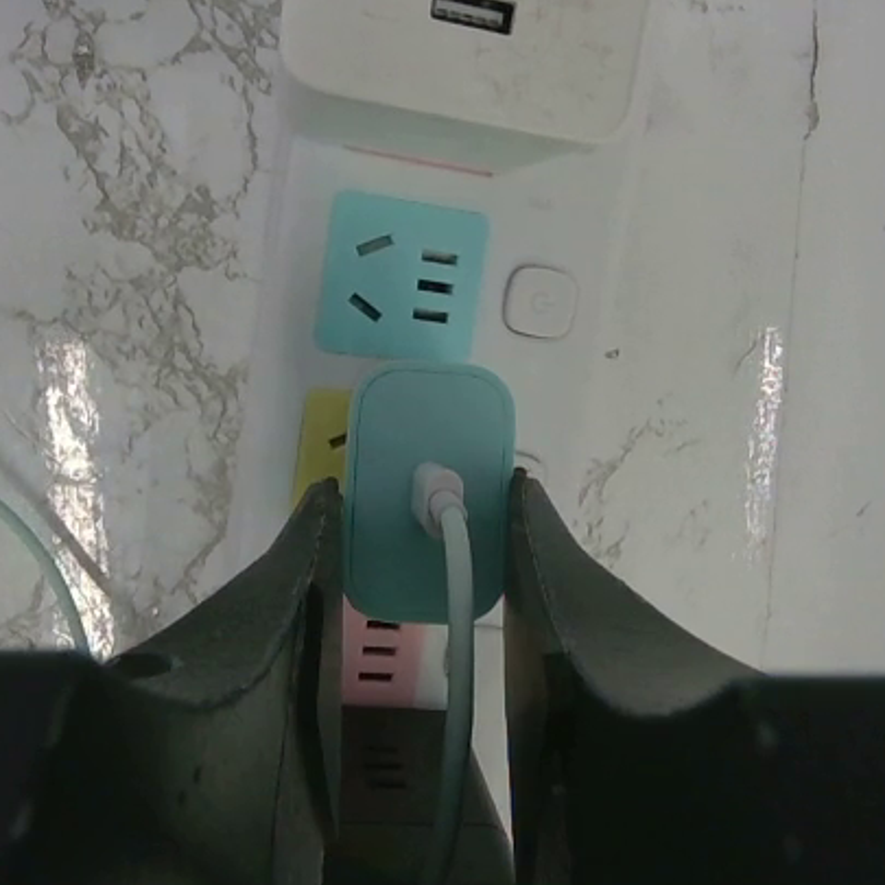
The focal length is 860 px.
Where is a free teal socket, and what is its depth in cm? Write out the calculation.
Location: (400, 272)
Endpoints: (325, 269), (478, 291)
Span in pixels = sqrt((478 - 325)**2 + (291 - 269)**2) = 155 px
True span ~ 3.4 cm
Distance from the camera = focal length * true span / span in pixels = 860 * 3.4 / 155 = 18.9 cm
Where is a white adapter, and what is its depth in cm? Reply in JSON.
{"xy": [464, 27], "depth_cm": 12.3}
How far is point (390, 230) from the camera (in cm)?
18.4
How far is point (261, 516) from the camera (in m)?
0.215
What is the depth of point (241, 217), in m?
0.203
